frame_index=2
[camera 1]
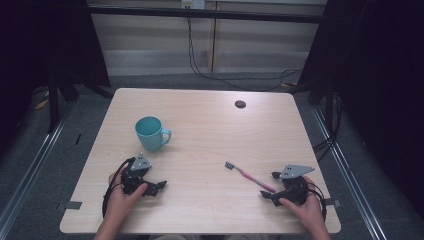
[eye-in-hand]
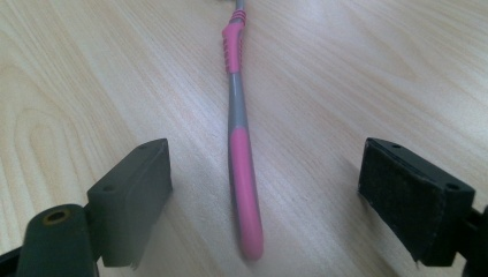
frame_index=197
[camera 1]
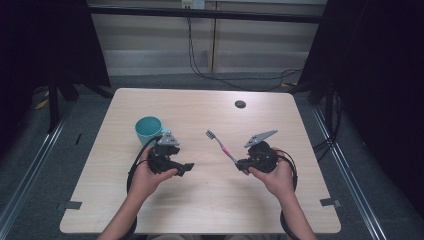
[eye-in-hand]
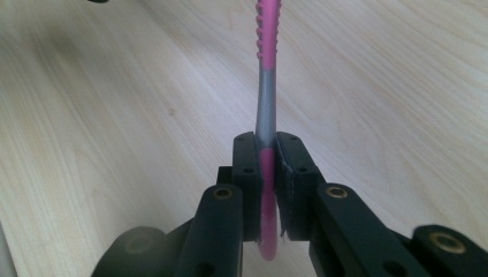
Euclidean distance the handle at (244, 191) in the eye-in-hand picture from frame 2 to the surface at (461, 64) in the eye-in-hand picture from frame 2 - 14.0cm
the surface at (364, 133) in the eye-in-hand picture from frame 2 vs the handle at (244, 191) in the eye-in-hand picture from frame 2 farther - the surface at (364, 133) in the eye-in-hand picture from frame 2
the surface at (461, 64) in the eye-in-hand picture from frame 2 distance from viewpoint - 13.7cm
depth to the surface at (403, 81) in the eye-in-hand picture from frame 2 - 13.2cm
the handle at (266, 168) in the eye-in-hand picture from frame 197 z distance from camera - 8.7cm
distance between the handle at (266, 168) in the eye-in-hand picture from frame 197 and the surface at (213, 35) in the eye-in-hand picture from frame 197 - 18.0cm
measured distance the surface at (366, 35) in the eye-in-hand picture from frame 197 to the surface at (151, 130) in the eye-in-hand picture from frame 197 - 19.7cm
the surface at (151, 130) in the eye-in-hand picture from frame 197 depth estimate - 20.2cm
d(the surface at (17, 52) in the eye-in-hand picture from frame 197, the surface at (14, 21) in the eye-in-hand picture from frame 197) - 4.4cm
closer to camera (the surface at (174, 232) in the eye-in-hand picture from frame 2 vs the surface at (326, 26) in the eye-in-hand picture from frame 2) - the surface at (174, 232) in the eye-in-hand picture from frame 2
